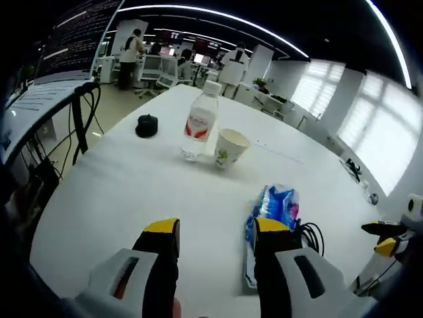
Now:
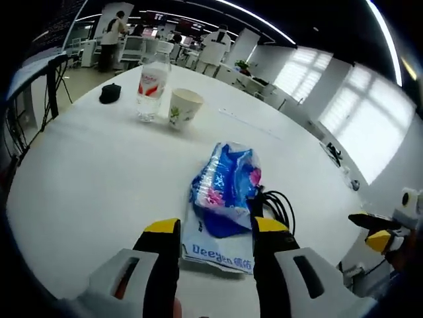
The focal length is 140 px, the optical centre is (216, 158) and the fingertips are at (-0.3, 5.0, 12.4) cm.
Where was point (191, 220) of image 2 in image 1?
[249, 256]
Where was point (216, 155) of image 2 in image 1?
[265, 198]
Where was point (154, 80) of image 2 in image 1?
[205, 124]
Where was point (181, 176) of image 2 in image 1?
[233, 217]
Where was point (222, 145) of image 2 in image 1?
[269, 187]
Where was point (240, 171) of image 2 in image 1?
[286, 210]
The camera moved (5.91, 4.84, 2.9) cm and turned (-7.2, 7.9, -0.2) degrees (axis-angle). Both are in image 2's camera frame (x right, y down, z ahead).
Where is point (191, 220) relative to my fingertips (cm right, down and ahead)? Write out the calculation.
Same point in image 1: (249, 256)
Lens distortion: too large to triangulate
Depth ≈ 16.8 cm
Right of the camera ≈ -3.3 cm
Down from the camera ≈ 8.2 cm
Offset = (right, down, depth) - fingertips = (-3.3, 8.2, 16.8) - (-0.3, 5.0, 12.4) = (-3.0, 3.2, 4.4) cm
Between the fingers? no
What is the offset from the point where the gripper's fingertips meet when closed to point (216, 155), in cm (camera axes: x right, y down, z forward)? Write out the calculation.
Same point in image 1: (265, 198)
Lens distortion: too large to triangulate
Depth ≈ 24.0 cm
Right of the camera = (x - centre x) * depth / focal length = (216 - 216) * 24.0 / 140 = 0.0 cm
Down from the camera = (y - centre y) * depth / focal length = (155 - 158) * 24.0 / 140 = -0.5 cm
Offset = (right, down, depth) - fingertips = (0.0, -0.5, 24.0) - (-0.3, 5.0, 12.4) = (0.3, -5.5, 11.6) cm
Between the fingers? no
